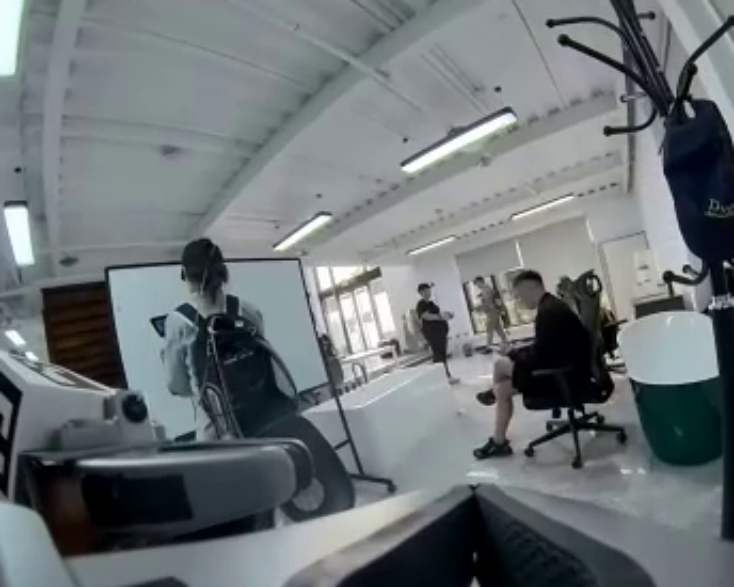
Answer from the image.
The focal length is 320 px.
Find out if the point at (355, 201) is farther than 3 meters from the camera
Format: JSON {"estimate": true}
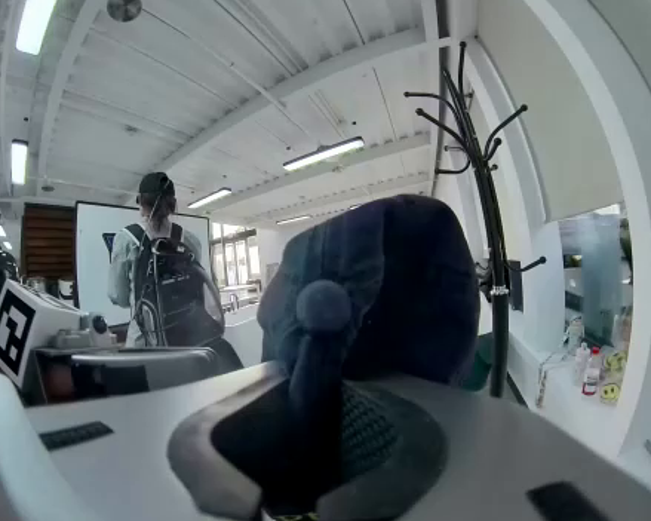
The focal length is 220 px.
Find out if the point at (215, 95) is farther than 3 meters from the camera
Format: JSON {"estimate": false}
